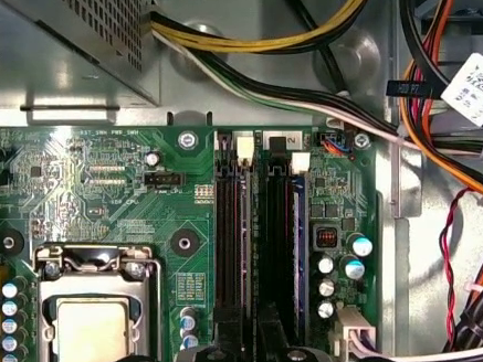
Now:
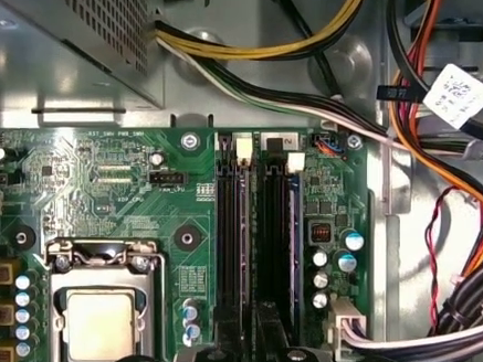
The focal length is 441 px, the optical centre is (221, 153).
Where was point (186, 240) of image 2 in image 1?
[183, 244]
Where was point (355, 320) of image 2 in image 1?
[364, 331]
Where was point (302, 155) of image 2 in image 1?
[307, 154]
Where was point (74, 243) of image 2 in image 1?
[64, 248]
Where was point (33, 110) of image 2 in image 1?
[22, 108]
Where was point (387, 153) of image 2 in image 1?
[396, 153]
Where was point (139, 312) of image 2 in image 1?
[134, 322]
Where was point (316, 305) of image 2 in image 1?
[322, 314]
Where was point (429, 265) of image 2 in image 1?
[442, 272]
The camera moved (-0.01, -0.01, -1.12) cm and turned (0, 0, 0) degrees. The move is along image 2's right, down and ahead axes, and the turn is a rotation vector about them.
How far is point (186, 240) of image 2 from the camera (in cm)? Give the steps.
Same point in image 1: (183, 244)
Lens distortion: small
Corrected for the turn = (183, 244) rotated by (0, 0, 0) degrees = (183, 244)
Disparity in y = 244 − 240 = 4 px, too small to triangulate
Depth by eye ≈ 19.5 cm
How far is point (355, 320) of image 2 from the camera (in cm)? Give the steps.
Same point in image 1: (364, 331)
Lens distortion: small
Corrected for the turn = (364, 331) rotated by (0, 0, 0) degrees = (364, 331)
Disparity in y = 331 − 320 = 11 px
Pixels from centre = 331 − 153 = 178 px
Depth = (focal length × move down − pixels from centre × move ahead) / disparity = (441 × (-0.01) − 178 × (-1.12)) / 11 = (-4.41 − (-199.36)) / 11 = 194.95 / 11 = 17.7 cm
